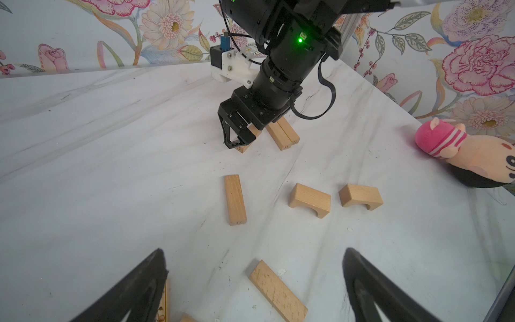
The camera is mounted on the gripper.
On the horizontal axis of the image, the plain block at (278, 290) is positioned relative to the gripper on the right.
To line up with the gripper, the long block at (235, 199) should be shifted sideways, as seen in the image, to the right.
Vertical direction of the long block at (235, 199) from the plain block at (278, 290) in the frame: up
